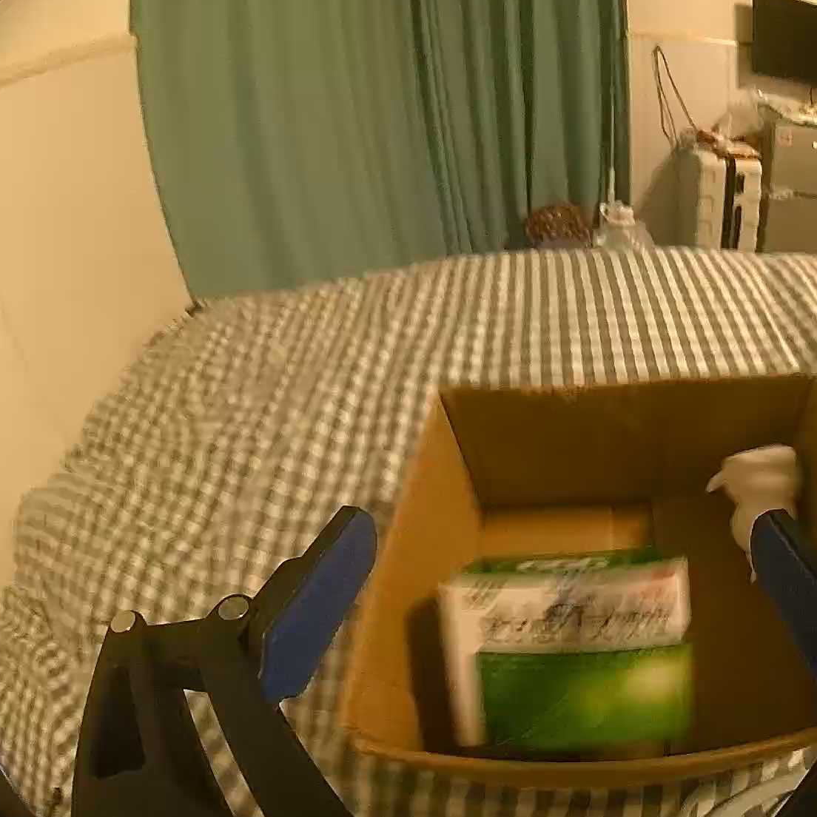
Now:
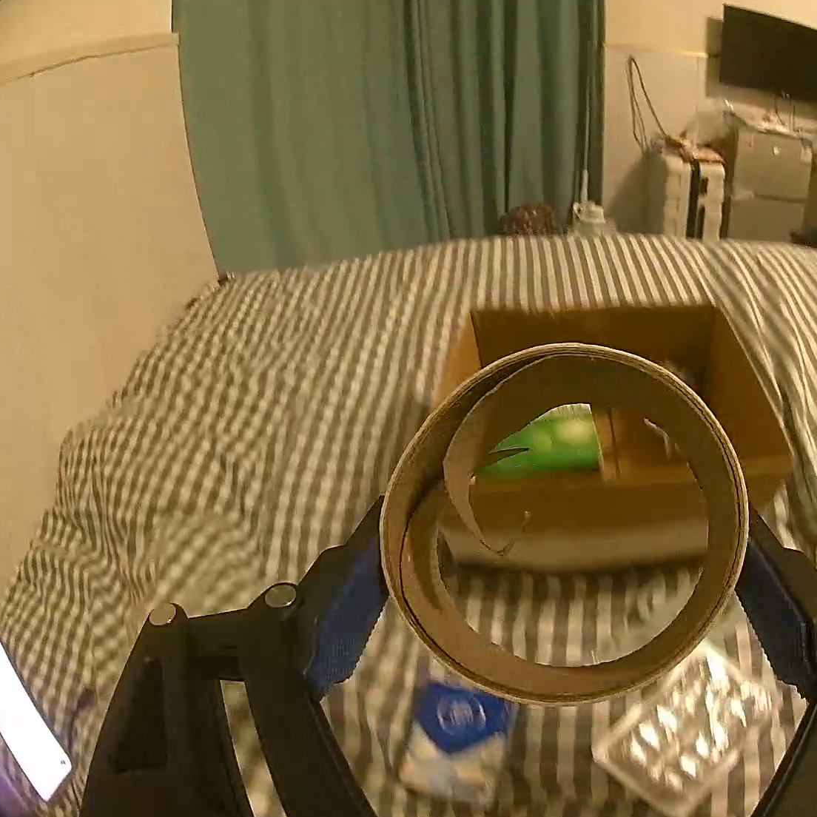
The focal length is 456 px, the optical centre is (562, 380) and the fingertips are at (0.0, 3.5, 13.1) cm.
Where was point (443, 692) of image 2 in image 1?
out of view
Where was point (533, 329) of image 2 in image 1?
[533, 409]
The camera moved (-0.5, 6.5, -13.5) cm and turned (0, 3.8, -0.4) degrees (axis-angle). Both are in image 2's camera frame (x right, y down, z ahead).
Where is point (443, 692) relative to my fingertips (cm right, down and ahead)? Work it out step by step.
In image 1: out of view, so can't triangulate
Estimated depth ≈ 20.8 cm
Right of the camera ≈ -6.8 cm
Down from the camera ≈ 17.7 cm
From the fingertips = (right, down, depth) − fingertips = (-6.8, 17.7, 20.8) − (0.0, 3.5, 13.1) = (-6.8, 14.2, 7.7) cm
Would closing now pinch that exact spot? no
